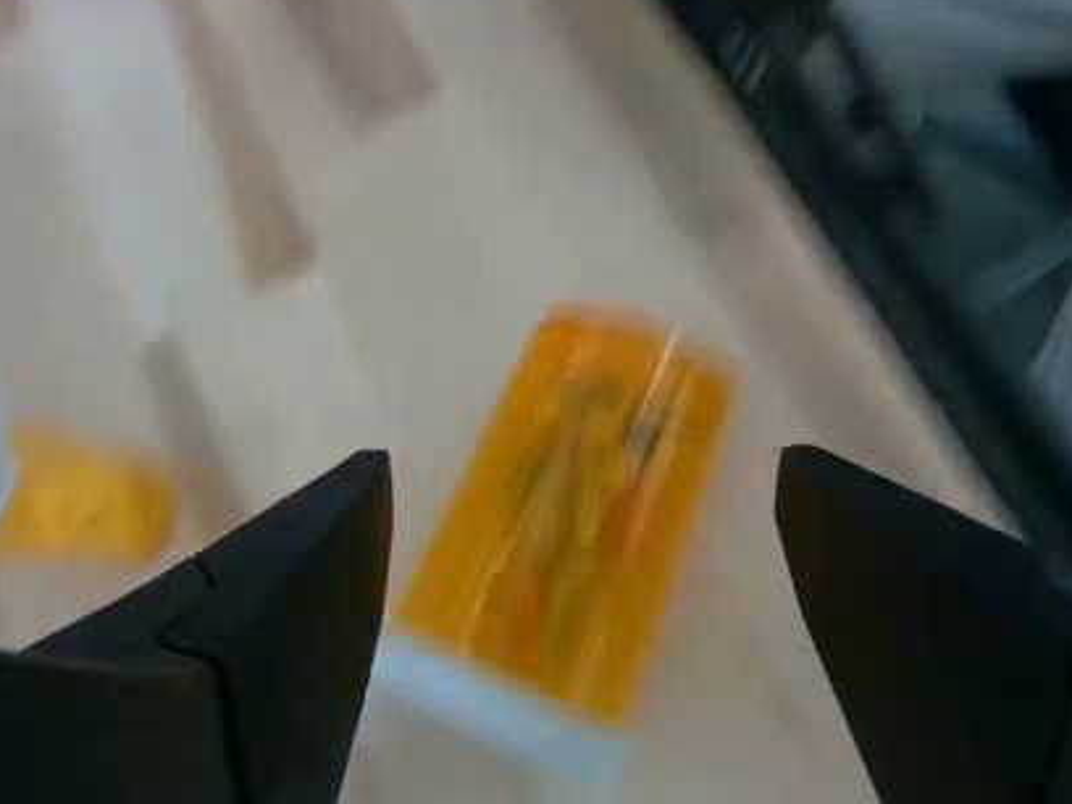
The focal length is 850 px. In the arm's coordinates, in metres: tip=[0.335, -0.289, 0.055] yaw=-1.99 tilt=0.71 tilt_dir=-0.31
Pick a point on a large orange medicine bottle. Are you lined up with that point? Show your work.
Large orange medicine bottle: at (563, 513)
Spot straight below the gripper: (587, 542)
Offset right in the image ≈ -0.005 m
Offset up in the image ≈ 0.006 m
Image right, in the arm's axes = (cos(yaw), sin(yaw)) = (cos(-1.99), sin(-1.99)) = (-0.407, -0.913)
Image up, in the arm's axes = (-sin(yaw), cos(yaw)) = (0.913, -0.407)
Move = offset right × image right + offset up × image up = -0.005 × (-0.407, -0.913) + 0.006 × (0.913, -0.407) = (0.008, 0.002) m
Target = tip + move = (0.335, -0.289) + (0.008, 0.002) = (0.343, -0.287) m
Length of the move = √(0.008² + 0.002²) = 0.008 m
Lined up (within 0.02 m)? 0.008 < 0.02, so yes
